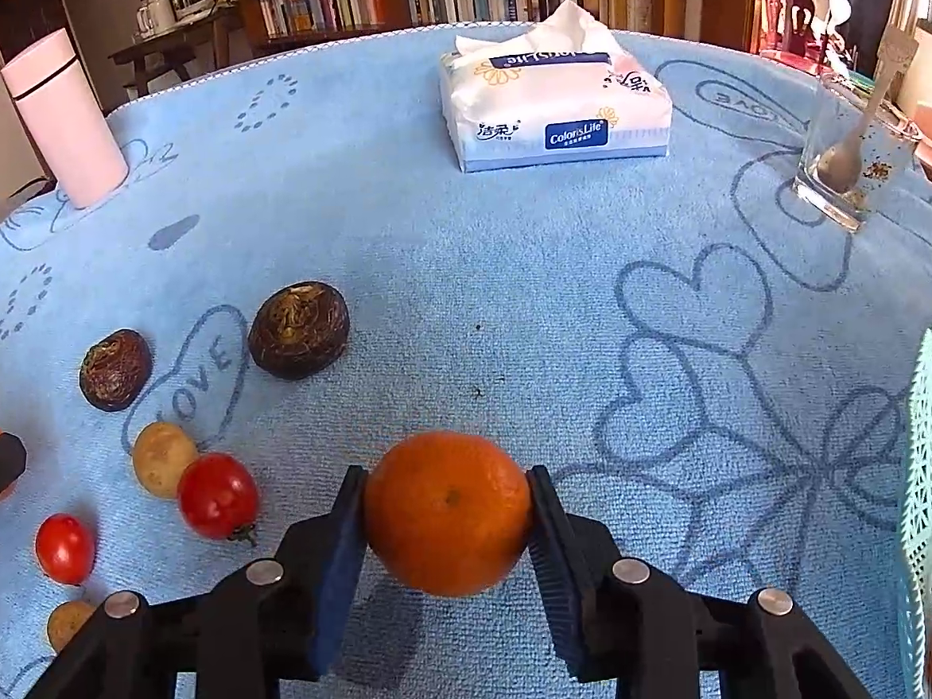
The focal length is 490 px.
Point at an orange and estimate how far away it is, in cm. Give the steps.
Pixel: (446, 499)
Edge pixels: (364, 503), (527, 524)
Size in pixels = sqrt((527 - 364)^2 + (524 - 503)^2) = 164 px
True size ≈ 3.6 cm
Distance = focal length * true size / size in pixels = 490 * 3.6 / 164 = 10.8 cm
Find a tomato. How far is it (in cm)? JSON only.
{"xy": [216, 488], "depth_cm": 13.7}
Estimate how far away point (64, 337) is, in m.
0.22
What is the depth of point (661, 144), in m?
0.25
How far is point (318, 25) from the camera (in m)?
1.45
